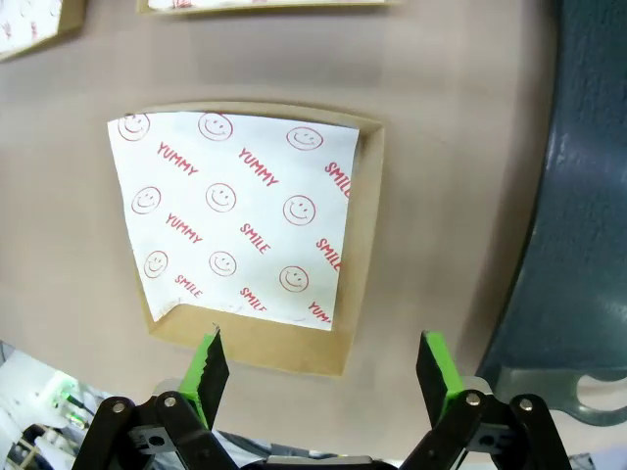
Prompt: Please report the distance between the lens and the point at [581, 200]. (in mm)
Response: about 161 millimetres

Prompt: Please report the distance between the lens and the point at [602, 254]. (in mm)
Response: about 170 millimetres

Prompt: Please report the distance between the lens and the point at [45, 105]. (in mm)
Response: about 193 millimetres

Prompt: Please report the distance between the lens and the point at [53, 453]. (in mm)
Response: about 630 millimetres

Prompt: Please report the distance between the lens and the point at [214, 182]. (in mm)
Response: about 189 millimetres

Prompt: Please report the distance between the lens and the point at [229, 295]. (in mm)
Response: about 226 millimetres

